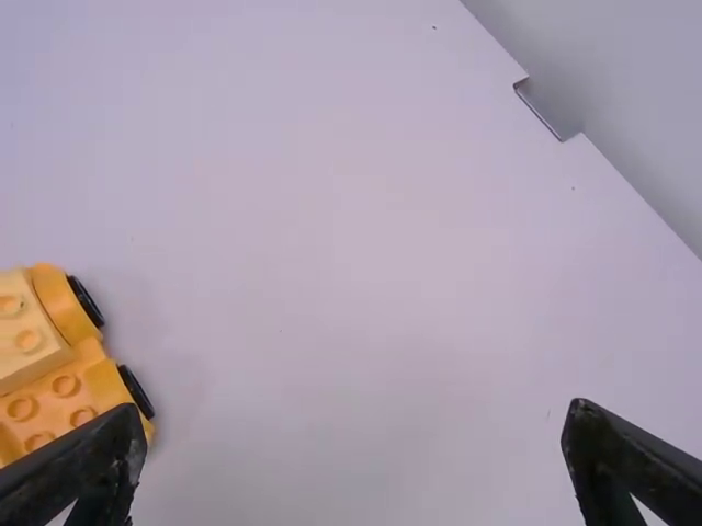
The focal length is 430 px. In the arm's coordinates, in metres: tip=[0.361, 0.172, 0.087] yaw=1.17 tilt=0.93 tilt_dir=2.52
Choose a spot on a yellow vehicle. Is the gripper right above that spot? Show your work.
Yellow vehicle: at (43, 357)
Spot straight below the gripper: (284, 451)
Error right in the image ≈ -0.098 m
Error up in the image ≈ 0.030 m
Image right, in the arm's axes = (cos(yaw), sin(yaw)) = (cos(1.17), sin(1.17)) = (0.390, 0.921)
Image up, in the arm's axes = (-sin(yaw), cos(yaw)) = (-0.921, 0.390)
Move = error right · image right + error up · image up = -0.098 · (0.390, 0.921) + 0.030 · (-0.921, 0.390) = (-0.066, -0.079) m
New position = tip + move = (0.361, 0.172) + (-0.066, -0.079) = (0.295, 0.093) m
Length of the move = √((-0.066)² + (-0.079)²) = 0.103 m
Lined up (within 0.02 m)? 0.103 ≥ 0.02, so no
